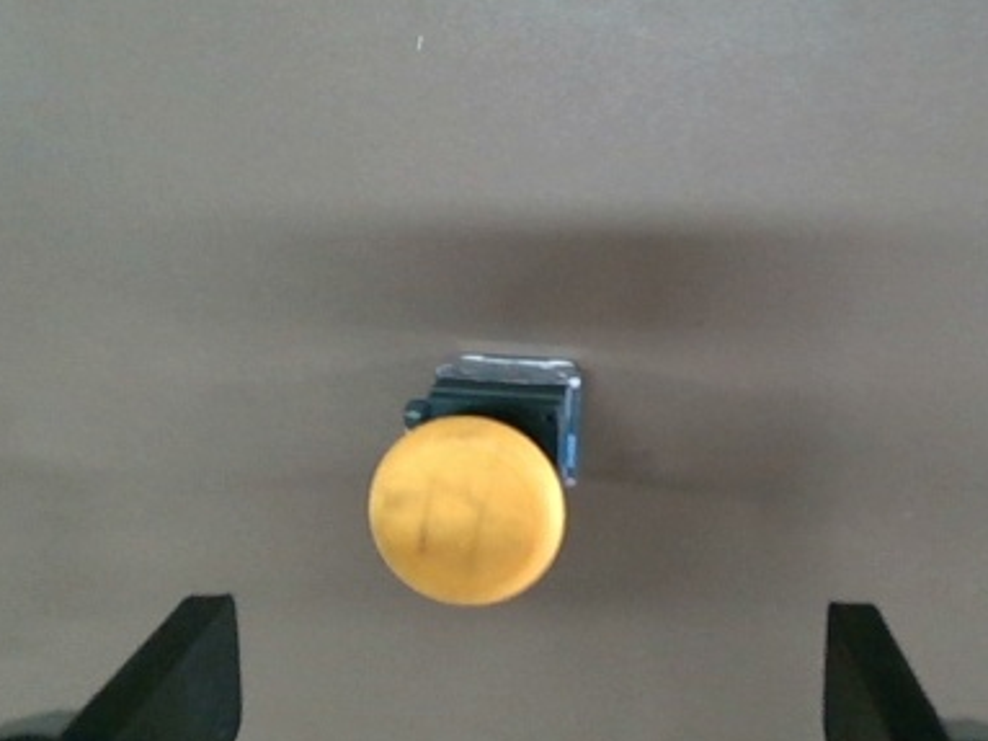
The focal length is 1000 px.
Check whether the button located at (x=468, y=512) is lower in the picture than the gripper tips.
No.
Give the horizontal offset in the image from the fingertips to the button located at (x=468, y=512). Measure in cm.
Something like 1.7 cm left.
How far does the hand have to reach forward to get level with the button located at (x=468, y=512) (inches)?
1.4 in more.
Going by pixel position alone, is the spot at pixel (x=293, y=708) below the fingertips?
Yes.
